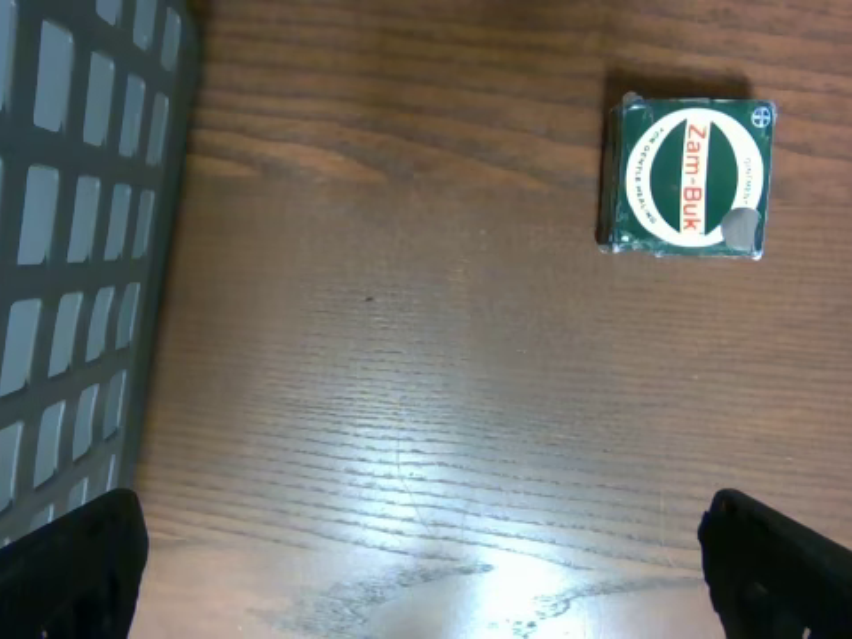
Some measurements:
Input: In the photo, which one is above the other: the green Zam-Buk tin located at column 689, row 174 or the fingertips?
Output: The green Zam-Buk tin located at column 689, row 174
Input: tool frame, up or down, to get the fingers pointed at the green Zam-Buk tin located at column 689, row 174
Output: Up
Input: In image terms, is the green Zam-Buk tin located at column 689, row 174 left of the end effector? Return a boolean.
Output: False
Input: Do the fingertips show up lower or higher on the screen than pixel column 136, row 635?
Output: Higher
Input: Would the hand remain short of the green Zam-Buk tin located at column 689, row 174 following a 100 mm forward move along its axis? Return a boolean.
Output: True
